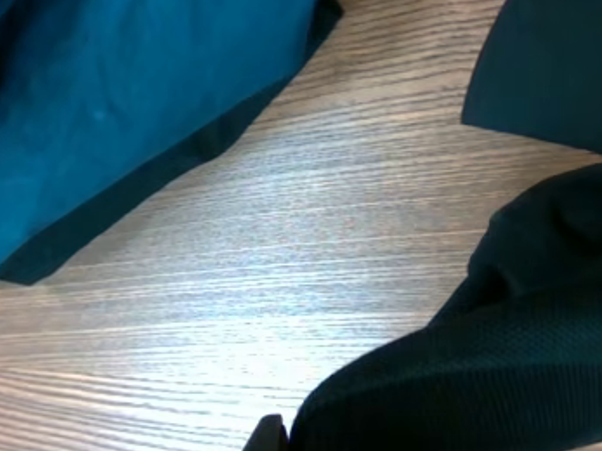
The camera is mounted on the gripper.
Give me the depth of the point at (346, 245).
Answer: About 24.0 cm.
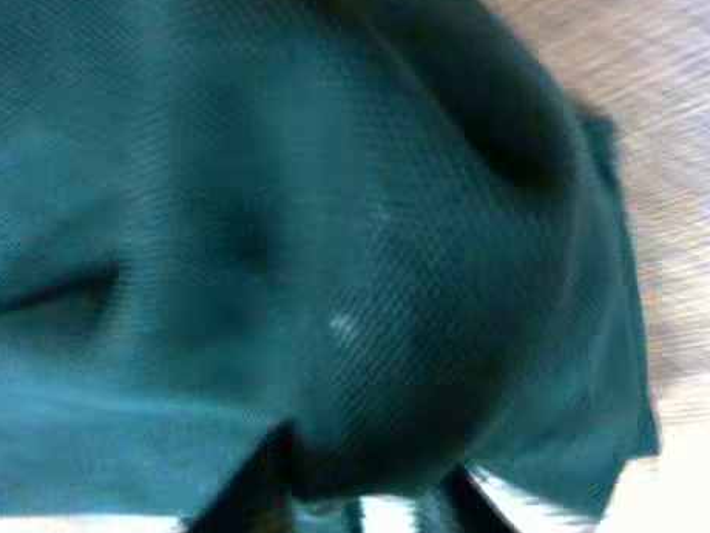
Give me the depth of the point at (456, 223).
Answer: About 7.2 cm.
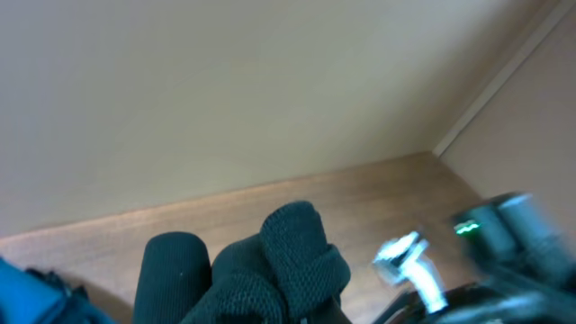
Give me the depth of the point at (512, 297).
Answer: About 25.6 cm.
